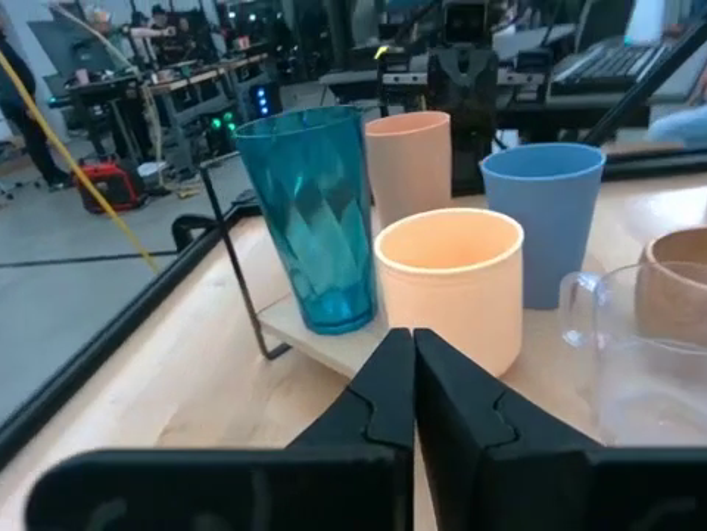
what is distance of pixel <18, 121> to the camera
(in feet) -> Around 13.9ft.
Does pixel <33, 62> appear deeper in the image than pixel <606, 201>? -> Yep.
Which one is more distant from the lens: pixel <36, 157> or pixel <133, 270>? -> Pixel <36, 157>.
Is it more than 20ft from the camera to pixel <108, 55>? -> Nope.
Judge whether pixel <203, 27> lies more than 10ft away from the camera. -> Yep.
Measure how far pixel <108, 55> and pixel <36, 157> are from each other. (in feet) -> Around 3.8ft.
